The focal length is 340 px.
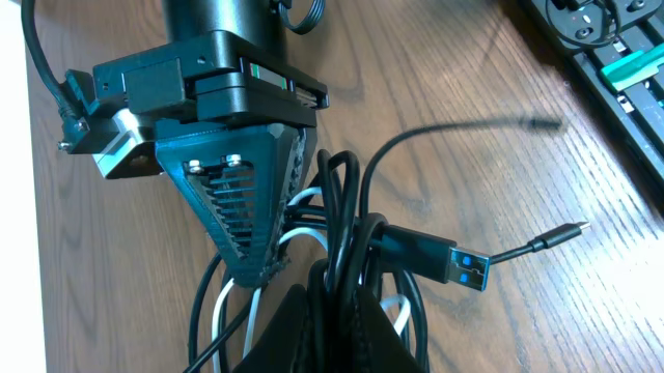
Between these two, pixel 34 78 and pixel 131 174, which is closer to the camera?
pixel 131 174

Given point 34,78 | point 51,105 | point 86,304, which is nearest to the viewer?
point 86,304

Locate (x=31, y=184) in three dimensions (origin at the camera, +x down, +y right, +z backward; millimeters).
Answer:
(-3, -518, -570)

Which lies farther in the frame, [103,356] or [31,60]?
[31,60]

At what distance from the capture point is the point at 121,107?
0.561 ft

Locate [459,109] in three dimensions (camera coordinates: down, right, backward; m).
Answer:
(-0.073, 0.118, -0.319)

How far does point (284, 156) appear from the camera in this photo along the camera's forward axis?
143mm

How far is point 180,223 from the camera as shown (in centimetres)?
42.8

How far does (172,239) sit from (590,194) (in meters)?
0.447

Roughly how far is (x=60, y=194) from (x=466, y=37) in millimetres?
629

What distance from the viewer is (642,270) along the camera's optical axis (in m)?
0.247

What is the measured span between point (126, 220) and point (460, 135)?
1.466 feet

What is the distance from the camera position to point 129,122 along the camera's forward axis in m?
0.173

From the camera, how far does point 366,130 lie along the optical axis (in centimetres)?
35.2

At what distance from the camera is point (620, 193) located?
0.260m

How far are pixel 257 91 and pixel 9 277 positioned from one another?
60.1 cm

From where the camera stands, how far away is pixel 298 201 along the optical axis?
0.164 m

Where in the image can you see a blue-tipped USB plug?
(467, 268)
